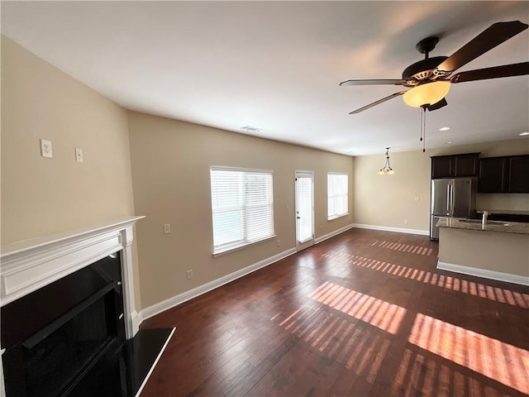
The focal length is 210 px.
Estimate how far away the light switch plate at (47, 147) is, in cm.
151.2
